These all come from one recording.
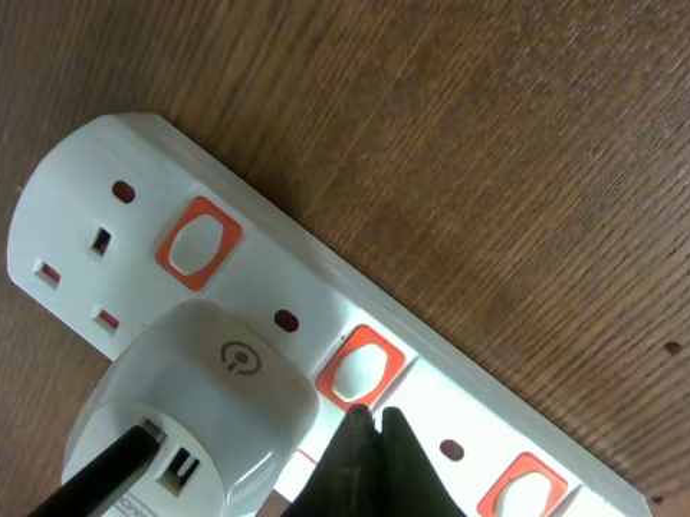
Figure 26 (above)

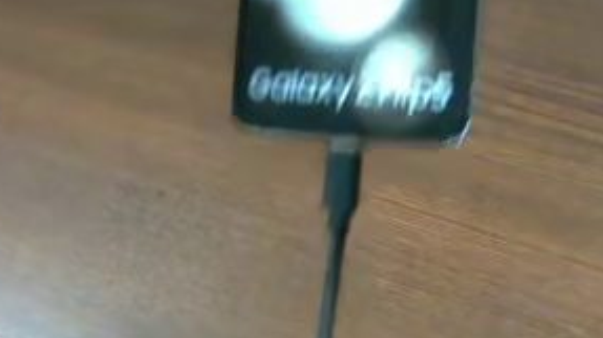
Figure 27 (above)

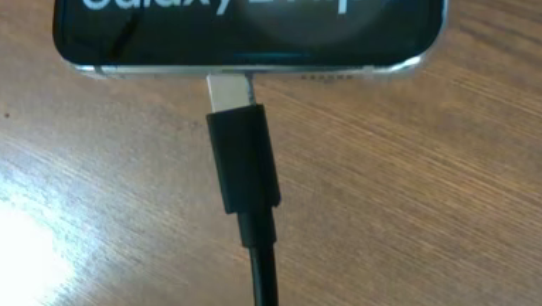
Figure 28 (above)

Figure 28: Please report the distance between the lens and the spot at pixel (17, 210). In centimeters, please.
33.2 centimetres
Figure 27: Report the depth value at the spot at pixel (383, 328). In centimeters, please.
37.9 centimetres
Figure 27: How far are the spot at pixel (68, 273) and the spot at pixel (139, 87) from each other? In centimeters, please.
13.8 centimetres
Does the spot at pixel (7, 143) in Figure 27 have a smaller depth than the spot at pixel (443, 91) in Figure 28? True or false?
False
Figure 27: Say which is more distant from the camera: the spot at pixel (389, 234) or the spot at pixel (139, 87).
The spot at pixel (139, 87)
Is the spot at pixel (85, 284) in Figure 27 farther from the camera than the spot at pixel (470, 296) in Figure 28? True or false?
True
